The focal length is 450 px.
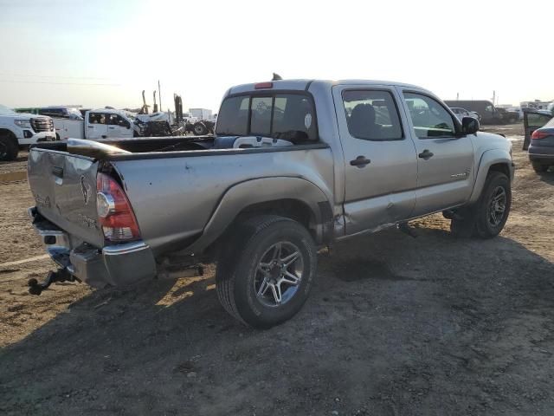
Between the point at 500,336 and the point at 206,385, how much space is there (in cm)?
221

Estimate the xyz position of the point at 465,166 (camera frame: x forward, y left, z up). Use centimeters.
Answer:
(524, -217, 47)

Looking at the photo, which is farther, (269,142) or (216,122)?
(216,122)

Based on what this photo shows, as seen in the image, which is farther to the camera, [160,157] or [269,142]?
[269,142]

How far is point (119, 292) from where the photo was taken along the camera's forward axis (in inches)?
168

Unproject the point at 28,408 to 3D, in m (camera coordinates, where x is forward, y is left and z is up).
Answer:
(2.67, 1.46, -1.18)

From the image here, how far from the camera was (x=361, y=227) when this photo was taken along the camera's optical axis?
4238 millimetres

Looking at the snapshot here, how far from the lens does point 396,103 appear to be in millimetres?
4582

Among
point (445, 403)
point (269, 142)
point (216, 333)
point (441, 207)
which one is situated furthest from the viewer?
point (441, 207)

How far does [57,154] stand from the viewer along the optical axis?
10.8ft

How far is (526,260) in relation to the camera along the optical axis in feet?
16.4

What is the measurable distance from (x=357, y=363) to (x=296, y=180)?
4.62 ft

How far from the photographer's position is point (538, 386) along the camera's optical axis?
281 centimetres

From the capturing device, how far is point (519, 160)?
44.8ft

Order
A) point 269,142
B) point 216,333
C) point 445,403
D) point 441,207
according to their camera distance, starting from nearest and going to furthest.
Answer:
point 445,403
point 216,333
point 269,142
point 441,207

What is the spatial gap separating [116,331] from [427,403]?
7.65ft

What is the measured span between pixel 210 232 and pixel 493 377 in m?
2.09

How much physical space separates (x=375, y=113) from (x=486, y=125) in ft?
136

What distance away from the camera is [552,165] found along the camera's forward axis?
36.6 feet

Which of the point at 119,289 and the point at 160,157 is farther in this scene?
the point at 119,289

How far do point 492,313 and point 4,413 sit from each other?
3588 millimetres

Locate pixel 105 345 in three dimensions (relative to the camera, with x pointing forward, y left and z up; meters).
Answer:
(3.37, 1.28, -1.02)

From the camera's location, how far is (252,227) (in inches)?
134
